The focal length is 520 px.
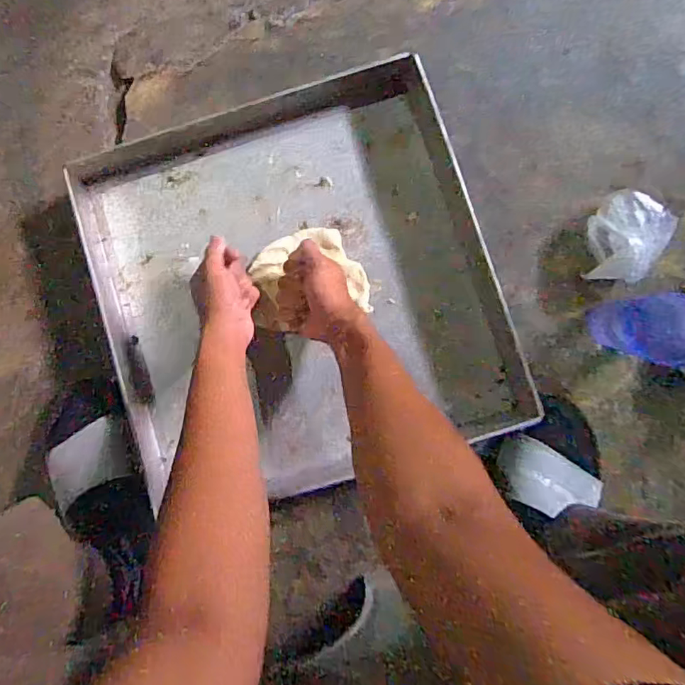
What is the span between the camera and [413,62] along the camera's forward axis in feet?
1.92

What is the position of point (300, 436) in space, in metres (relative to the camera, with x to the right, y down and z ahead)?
(-0.060, 0.112, 0.679)

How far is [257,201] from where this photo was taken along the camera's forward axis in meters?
0.65

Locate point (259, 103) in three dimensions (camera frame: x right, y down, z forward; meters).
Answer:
(-0.108, -0.310, 0.621)

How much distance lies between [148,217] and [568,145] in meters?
0.53

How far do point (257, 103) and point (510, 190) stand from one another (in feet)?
1.11

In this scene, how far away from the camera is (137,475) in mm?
607

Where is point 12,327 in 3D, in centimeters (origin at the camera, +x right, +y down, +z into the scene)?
(-44.8, -1.8, 64.2)

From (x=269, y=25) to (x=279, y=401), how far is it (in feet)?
1.62

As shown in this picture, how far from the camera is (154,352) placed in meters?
0.64

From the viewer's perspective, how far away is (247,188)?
0.65m

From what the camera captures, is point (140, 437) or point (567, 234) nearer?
point (140, 437)

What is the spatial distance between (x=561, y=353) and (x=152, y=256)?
52.5 centimetres

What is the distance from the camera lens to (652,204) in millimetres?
643

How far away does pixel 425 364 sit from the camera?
27.23 inches

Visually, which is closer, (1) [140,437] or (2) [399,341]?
(1) [140,437]

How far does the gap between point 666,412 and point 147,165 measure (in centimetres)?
69.6

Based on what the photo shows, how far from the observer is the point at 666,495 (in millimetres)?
710

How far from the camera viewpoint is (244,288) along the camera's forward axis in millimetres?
590

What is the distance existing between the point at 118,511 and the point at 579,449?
1.797 feet
